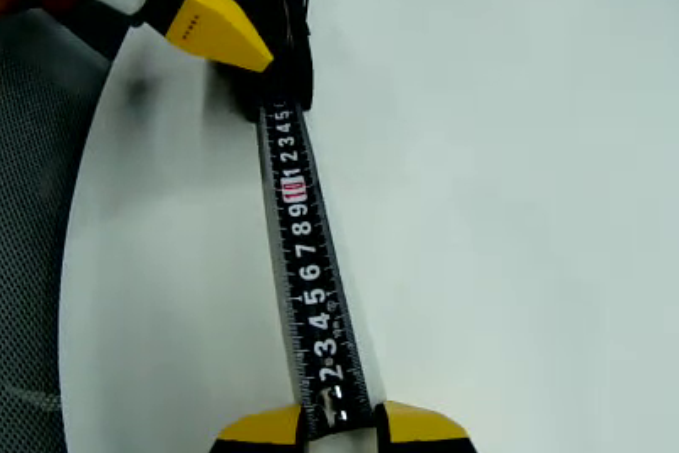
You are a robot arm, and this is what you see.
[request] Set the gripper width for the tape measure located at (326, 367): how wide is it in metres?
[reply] About 0.024 meters.
